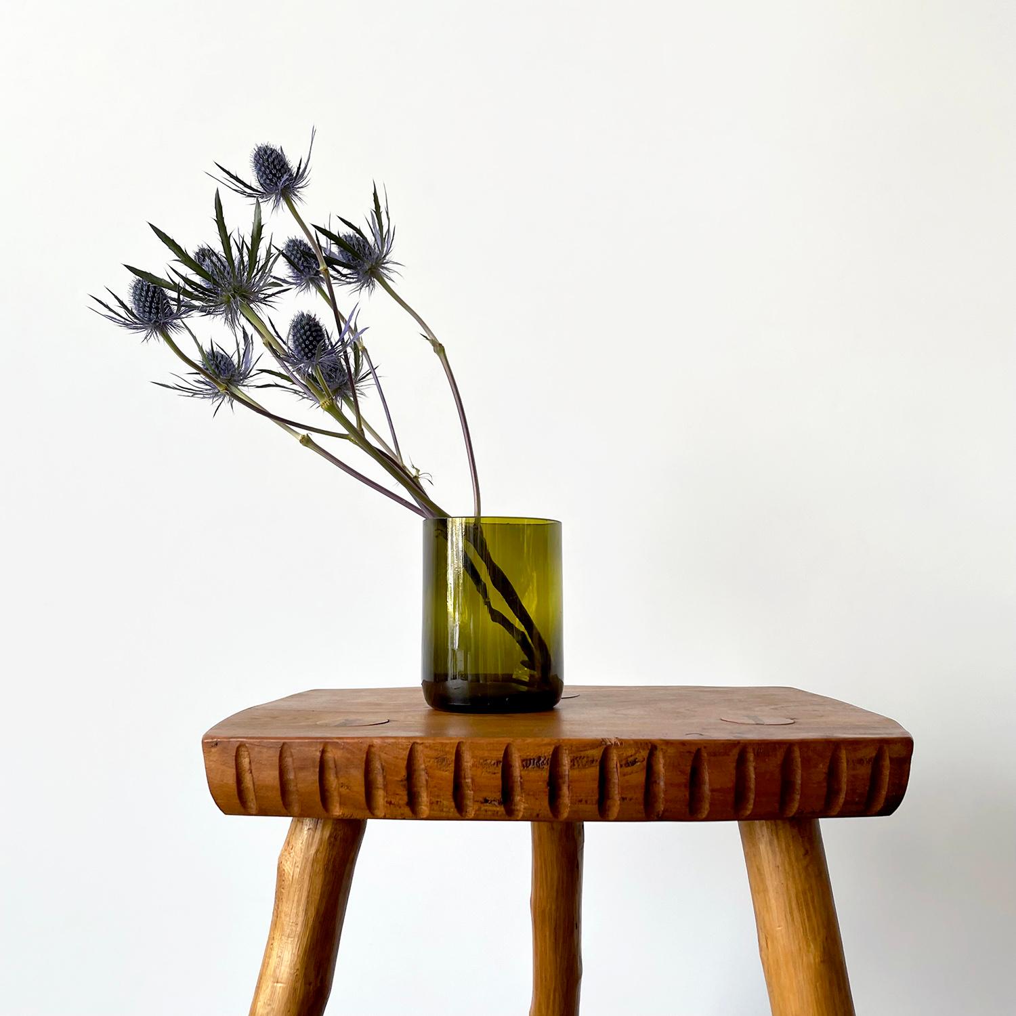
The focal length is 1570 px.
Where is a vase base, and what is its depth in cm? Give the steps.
Position in the image: (490, 695)
Opposite edges: (424, 694), (560, 697)
Size in the image = √((560 − 424)² + (697 − 694)²) = 136 px
True size ≈ 7.2 cm
Distance from the camera = focal length × true size / size in the image = 1570 × 7.2 / 136 = 83.1 cm
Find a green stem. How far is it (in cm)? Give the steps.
Position in the image: (451, 383)
Opposite edges: (378, 273), (477, 517)
Size in the image = √((477 − 378)² + (517 − 273)²) = 263 px
True size ≈ 14.6 cm
Distance from the camera = focal length × true size / size in the image = 1570 × 14.6 / 263 = 87.2 cm
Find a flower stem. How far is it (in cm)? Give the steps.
Position in the image: (290, 427)
Opposite edges: (160, 335), (429, 516)
Size in the image = √((429 − 160)² + (516 − 335)²) = 324 px
True size ≈ 17.3 cm
Distance from the camera = focal length × true size / size in the image = 1570 × 17.3 / 324 = 83.8 cm
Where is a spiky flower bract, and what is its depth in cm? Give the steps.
Position in the image: (225, 270)
Opposite edges: (132, 270), (272, 270)
Size in the image = 272 − 132 = 140 px
True size ≈ 7.3 cm
Distance from the camera = focal length × true size / size in the image = 1570 × 7.3 / 140 = 81.9 cm
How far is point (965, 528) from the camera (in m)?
1.15
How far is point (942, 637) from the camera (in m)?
1.15
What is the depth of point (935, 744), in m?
1.15
